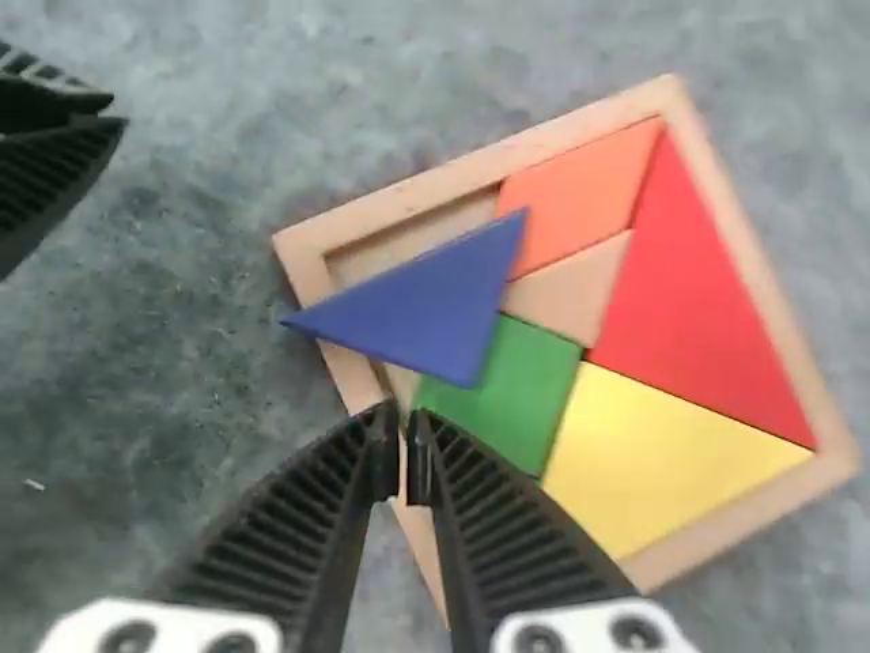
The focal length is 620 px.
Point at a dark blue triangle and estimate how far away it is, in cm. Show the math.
Location: (413, 305)
Edge pixels: (403, 262), (461, 387)
Apparent size = √((461 − 403)² + (387 − 262)²) = 138 px
Real size ≈ 3.4 cm
Depth = focal length × real size ÷ apparent size = 620 × 3.4 ÷ 138 = 15.3 cm
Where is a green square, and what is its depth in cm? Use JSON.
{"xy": [511, 389], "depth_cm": 16.0}
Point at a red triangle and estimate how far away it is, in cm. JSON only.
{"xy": [679, 299], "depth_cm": 16.7}
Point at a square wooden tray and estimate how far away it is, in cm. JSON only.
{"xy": [475, 166], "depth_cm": 16.4}
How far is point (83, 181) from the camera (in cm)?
11.3
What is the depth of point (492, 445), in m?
0.159
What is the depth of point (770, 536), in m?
0.180
